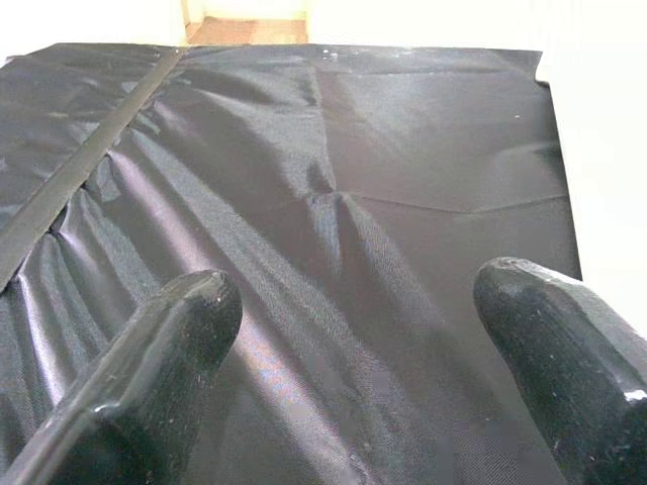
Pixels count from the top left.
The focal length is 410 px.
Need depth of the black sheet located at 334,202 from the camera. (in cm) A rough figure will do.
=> 19
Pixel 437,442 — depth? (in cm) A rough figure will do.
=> 11
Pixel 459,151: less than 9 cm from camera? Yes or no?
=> no
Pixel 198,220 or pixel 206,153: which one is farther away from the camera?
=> pixel 206,153
